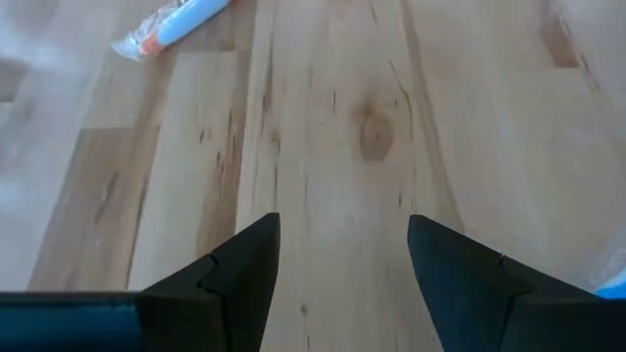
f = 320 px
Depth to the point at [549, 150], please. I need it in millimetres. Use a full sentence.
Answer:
The range from the camera to the point at [549, 150] is 147 mm.
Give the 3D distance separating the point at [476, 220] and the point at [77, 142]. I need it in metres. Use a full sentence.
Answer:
The distance from the point at [476, 220] to the point at [77, 142] is 0.199 m.
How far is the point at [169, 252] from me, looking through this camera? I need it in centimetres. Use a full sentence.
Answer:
From the viewpoint of this photo, the point at [169, 252] is 13.8 cm away.
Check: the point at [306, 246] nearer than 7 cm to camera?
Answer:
no
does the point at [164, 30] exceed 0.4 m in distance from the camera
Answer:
no
